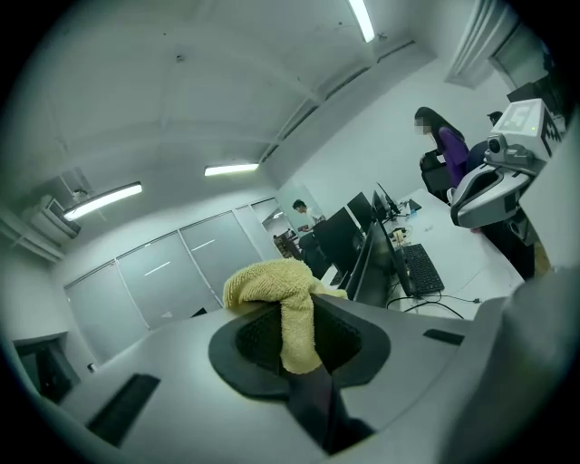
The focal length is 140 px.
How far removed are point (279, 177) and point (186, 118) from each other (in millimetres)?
2731

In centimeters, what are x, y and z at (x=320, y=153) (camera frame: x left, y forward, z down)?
(-68.3, 300.1, -180.6)

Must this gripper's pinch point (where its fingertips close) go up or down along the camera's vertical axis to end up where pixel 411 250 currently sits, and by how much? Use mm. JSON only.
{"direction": "down", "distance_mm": 82}

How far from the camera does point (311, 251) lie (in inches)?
62.27

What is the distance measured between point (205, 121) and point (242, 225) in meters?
2.126

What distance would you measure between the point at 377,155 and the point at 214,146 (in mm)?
3381

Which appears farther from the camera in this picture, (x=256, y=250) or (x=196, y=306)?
(x=256, y=250)

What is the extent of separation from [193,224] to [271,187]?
7.989ft

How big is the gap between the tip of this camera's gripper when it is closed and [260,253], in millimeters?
2900

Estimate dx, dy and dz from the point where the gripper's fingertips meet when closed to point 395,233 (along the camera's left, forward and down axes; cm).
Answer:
(-84.3, 85.6, -1.6)

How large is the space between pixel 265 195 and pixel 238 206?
0.955m

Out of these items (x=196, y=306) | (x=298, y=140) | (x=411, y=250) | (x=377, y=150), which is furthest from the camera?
(x=298, y=140)

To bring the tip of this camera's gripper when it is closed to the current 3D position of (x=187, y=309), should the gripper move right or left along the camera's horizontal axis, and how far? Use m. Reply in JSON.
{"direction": "left", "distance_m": 1.620}

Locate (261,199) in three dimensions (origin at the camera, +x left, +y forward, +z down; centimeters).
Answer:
(79.9, 350.5, -76.5)

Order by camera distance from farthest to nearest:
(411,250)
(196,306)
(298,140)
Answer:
(298,140) > (196,306) > (411,250)

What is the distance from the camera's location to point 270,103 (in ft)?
6.963

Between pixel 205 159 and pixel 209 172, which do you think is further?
pixel 205 159

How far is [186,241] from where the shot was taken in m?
2.013

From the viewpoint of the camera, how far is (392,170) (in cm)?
227.7

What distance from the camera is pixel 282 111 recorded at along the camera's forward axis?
2456mm

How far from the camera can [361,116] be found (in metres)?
2.216

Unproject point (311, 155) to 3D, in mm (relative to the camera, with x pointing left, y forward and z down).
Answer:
(-482, 3139, -1826)

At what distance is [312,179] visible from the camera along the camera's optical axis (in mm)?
3328

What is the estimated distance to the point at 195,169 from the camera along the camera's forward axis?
2.530 meters

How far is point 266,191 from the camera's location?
3761 millimetres

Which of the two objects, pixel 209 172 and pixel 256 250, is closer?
pixel 209 172

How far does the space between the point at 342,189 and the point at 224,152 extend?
286.5 cm
